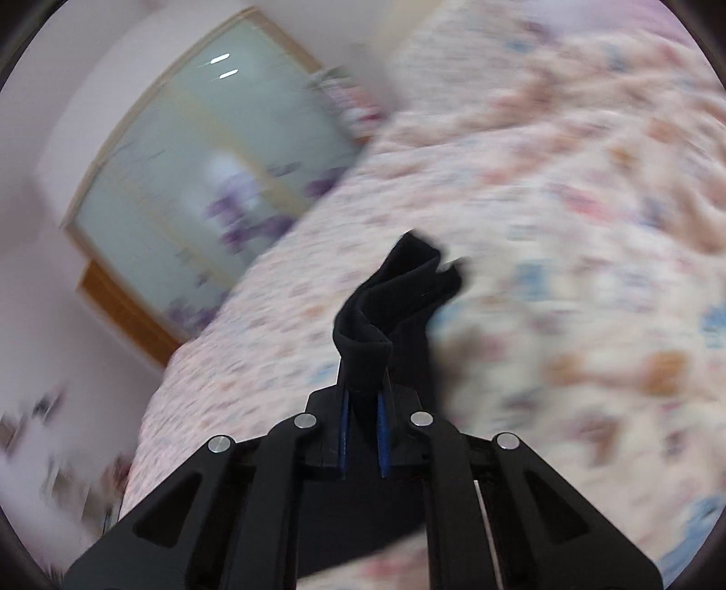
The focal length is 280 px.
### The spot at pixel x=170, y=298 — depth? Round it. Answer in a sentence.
The spot at pixel x=170, y=298 has a depth from the camera of 209 cm.

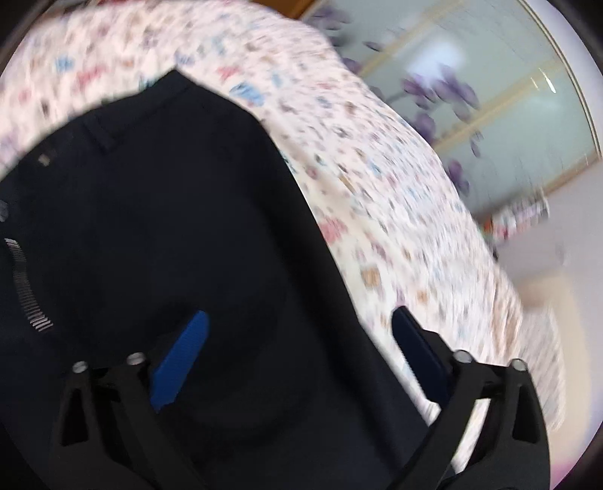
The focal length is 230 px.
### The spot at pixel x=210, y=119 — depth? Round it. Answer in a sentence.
The spot at pixel x=210, y=119 has a depth from the camera of 19 cm.

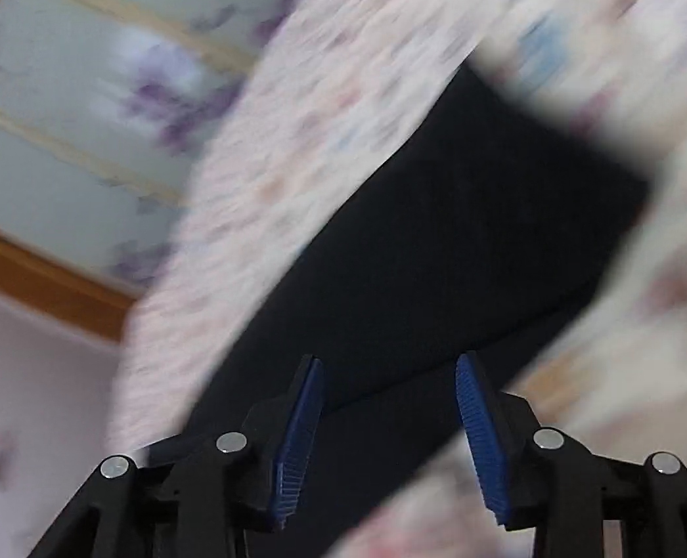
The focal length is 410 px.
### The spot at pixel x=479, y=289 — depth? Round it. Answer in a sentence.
The spot at pixel x=479, y=289 has a depth from the camera of 17 cm.

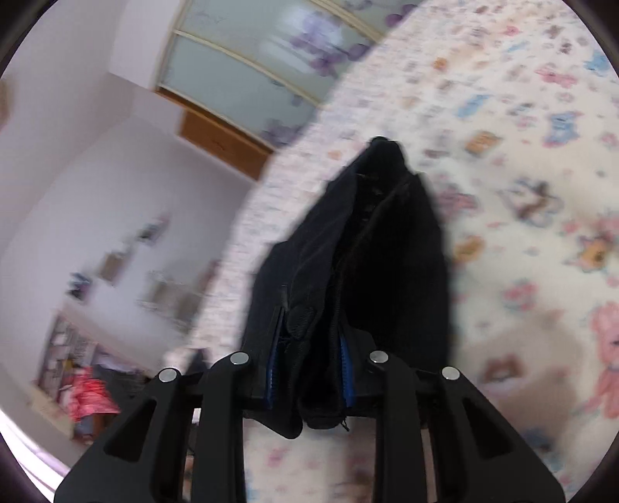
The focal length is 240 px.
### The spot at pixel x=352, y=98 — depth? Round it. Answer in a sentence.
The spot at pixel x=352, y=98 has a depth from the camera of 71 cm.

